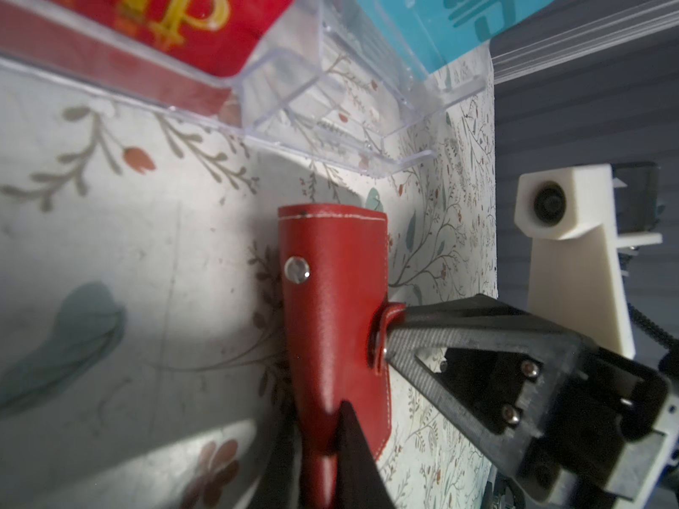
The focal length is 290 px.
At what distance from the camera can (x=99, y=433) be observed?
2.12 inches

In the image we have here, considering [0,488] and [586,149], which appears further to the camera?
[586,149]

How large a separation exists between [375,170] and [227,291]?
0.107 m

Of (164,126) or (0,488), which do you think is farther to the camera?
(164,126)

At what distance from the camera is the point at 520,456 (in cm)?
13.1

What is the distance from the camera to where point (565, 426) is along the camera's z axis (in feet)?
0.427

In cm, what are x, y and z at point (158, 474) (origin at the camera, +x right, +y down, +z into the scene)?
(-4.2, 4.8, 6.3)

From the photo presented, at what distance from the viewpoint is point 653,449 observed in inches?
4.45

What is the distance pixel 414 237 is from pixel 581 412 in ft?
0.398

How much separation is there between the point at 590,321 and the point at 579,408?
41 millimetres

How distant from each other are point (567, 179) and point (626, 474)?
0.109 metres

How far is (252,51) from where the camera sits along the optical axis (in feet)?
0.206

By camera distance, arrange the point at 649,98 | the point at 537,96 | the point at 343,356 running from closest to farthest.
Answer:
the point at 343,356
the point at 649,98
the point at 537,96

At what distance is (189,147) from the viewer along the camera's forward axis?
7.0cm

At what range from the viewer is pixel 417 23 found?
0.110m

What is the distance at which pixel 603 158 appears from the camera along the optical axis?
579mm

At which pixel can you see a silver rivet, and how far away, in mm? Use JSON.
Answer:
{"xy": [296, 270], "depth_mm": 75}

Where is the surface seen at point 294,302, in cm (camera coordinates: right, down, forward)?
(-1.2, 1.2, 7.7)
